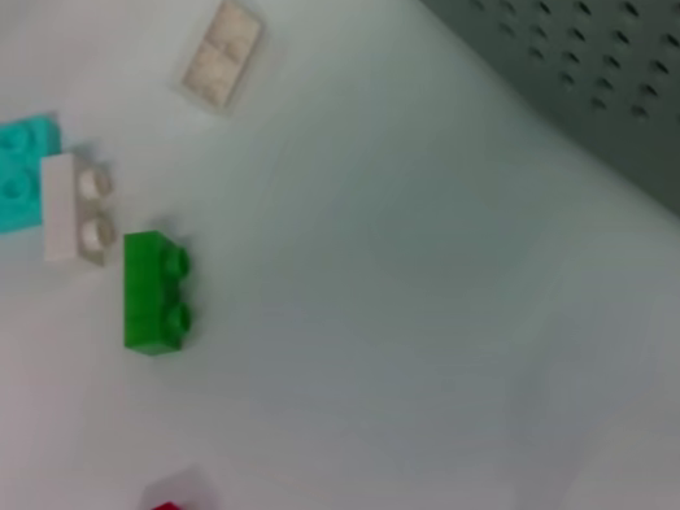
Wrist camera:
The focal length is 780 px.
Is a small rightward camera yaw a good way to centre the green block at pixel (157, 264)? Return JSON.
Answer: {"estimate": "no"}
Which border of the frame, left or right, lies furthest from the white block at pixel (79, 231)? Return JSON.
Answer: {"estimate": "right"}
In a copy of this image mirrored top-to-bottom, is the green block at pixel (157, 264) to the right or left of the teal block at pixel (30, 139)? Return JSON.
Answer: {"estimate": "right"}
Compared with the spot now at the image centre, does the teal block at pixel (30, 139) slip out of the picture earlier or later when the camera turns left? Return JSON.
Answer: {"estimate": "later"}
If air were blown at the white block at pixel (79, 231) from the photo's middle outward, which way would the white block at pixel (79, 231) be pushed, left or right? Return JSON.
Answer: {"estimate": "left"}
